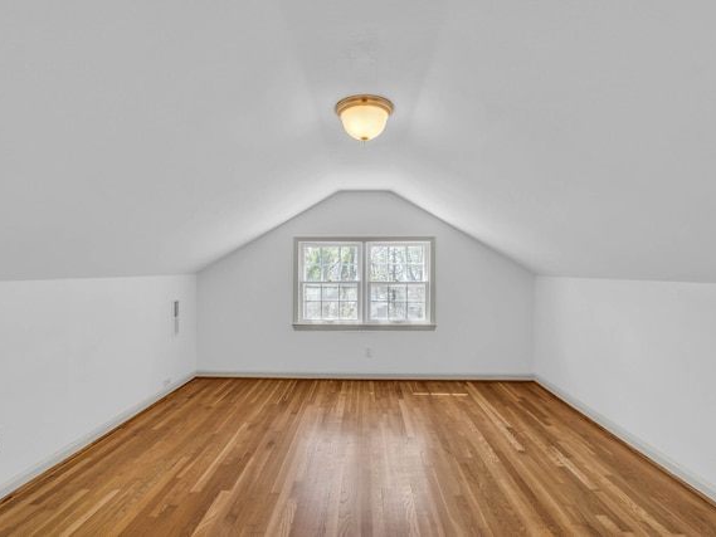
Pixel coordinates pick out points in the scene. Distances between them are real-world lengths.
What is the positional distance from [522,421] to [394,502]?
188 cm

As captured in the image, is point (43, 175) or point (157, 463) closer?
point (43, 175)

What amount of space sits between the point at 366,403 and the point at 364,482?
1.59m

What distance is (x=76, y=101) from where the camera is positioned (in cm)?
143

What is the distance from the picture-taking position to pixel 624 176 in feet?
6.16

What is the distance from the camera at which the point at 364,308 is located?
523 centimetres

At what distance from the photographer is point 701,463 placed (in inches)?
98.4

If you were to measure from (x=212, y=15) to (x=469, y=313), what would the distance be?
176 inches

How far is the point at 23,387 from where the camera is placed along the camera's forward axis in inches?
99.9

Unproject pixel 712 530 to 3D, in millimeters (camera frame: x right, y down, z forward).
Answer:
(1924, 1419, 2124)

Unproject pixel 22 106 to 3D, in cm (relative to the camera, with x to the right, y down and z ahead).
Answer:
(-113, -55, 131)

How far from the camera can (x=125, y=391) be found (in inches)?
145

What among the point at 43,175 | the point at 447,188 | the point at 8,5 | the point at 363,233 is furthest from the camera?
the point at 363,233

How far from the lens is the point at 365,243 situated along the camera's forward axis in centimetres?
526

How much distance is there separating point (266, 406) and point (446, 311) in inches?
99.3

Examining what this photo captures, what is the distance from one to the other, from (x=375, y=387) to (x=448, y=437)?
60.8 inches

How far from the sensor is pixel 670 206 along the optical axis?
1.89 meters

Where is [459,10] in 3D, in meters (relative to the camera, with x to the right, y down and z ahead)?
(0.39, -0.99, 1.51)

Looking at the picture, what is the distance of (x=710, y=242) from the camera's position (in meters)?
1.97

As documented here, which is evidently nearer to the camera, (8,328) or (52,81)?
(52,81)

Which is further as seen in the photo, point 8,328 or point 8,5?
point 8,328

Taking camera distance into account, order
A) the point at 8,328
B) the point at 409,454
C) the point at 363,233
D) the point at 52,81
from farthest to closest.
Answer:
the point at 363,233, the point at 409,454, the point at 8,328, the point at 52,81

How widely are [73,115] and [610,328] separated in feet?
13.3
